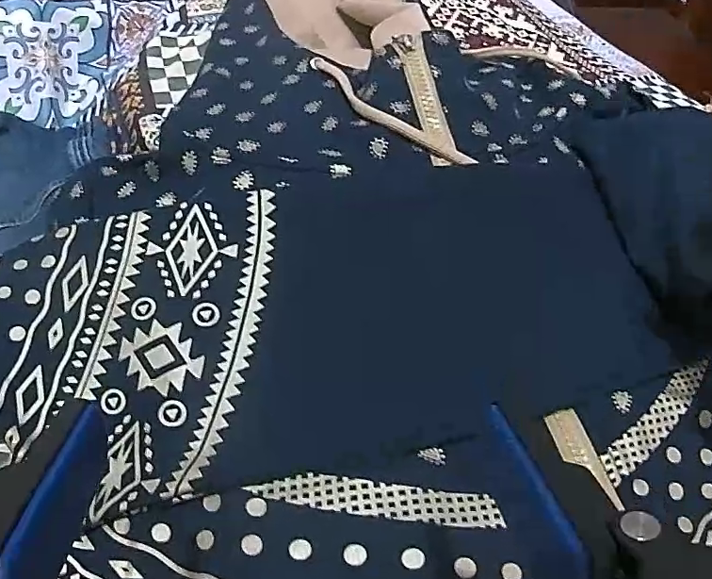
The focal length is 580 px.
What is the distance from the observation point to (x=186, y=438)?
220 millimetres

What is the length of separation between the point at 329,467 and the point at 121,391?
95 mm

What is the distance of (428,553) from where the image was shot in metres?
0.188

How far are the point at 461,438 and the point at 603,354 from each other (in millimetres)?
82

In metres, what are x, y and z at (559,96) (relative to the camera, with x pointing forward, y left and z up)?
(0.327, -0.128, 0.116)

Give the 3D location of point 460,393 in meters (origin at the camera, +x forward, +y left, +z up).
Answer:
(0.233, -0.043, -0.043)

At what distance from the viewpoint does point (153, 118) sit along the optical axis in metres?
0.363

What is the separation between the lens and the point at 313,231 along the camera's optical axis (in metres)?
0.268

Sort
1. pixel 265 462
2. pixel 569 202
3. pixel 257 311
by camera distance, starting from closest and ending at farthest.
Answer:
pixel 265 462, pixel 257 311, pixel 569 202

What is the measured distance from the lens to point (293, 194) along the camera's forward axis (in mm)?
277

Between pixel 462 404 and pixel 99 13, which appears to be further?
pixel 99 13

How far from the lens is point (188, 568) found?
0.635 ft

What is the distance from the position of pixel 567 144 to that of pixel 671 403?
0.160 meters

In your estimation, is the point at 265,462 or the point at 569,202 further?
the point at 569,202

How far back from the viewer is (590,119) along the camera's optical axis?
0.326 metres

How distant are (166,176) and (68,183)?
57 mm

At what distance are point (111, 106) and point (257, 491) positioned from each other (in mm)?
325

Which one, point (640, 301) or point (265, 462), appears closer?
point (265, 462)

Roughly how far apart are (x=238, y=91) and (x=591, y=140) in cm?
21.5

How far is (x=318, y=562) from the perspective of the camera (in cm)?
18.8

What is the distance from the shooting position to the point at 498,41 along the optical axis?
0.506 metres

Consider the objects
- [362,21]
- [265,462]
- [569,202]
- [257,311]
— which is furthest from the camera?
[362,21]

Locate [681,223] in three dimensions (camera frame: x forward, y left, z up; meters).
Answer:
(0.260, -0.167, 0.031)
